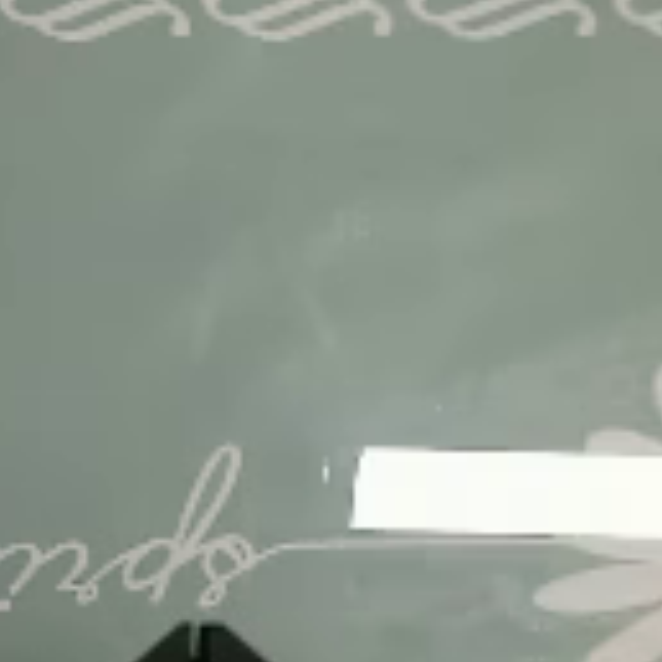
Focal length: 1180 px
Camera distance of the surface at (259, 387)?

About 0.27 metres.

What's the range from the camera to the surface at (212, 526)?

About 0.28 metres.

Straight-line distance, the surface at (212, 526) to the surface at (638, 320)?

About 0.11 metres.

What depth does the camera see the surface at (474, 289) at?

About 0.26 metres.

